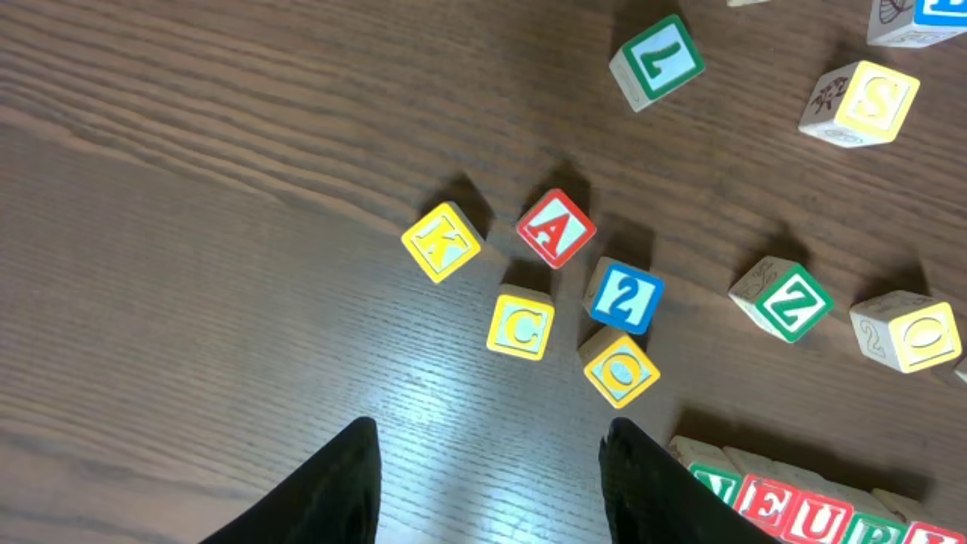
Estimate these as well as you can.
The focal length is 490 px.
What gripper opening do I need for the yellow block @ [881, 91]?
Roughly 1.2 inches.

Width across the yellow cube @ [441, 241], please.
Roughly 1.3 inches.

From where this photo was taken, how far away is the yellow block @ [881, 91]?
Roughly 8.8 inches.

